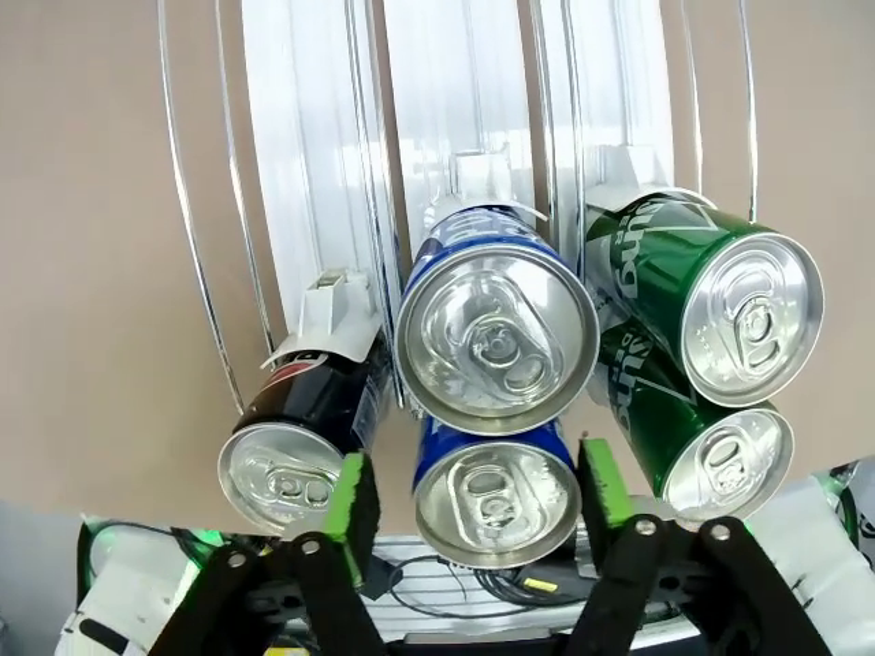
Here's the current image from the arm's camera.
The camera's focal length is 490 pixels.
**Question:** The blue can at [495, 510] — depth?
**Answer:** 5.7 inches or so.

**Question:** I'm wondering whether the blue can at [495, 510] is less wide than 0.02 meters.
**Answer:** No.

